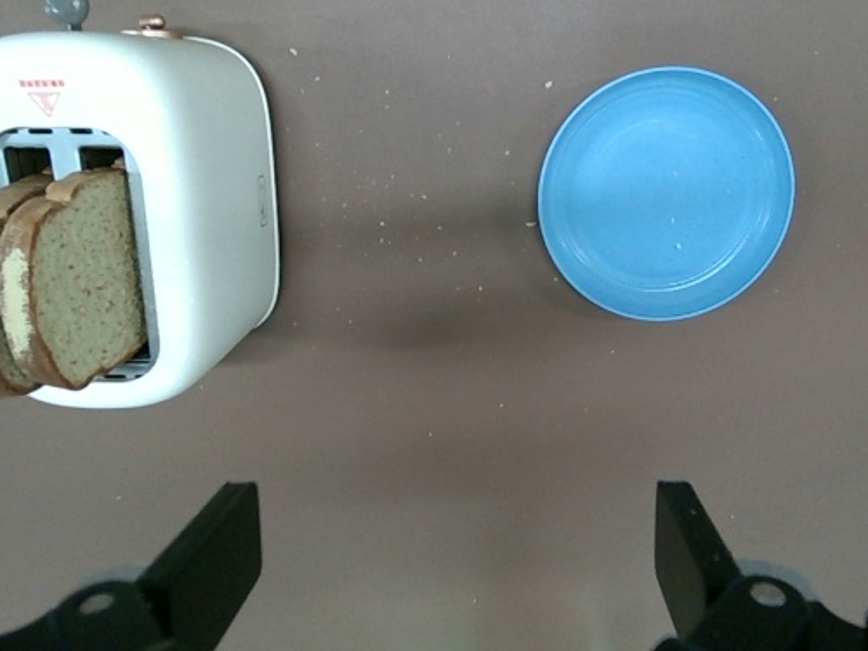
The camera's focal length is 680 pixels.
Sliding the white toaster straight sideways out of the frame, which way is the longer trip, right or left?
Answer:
Right.
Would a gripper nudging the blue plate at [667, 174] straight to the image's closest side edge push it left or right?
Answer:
Right.
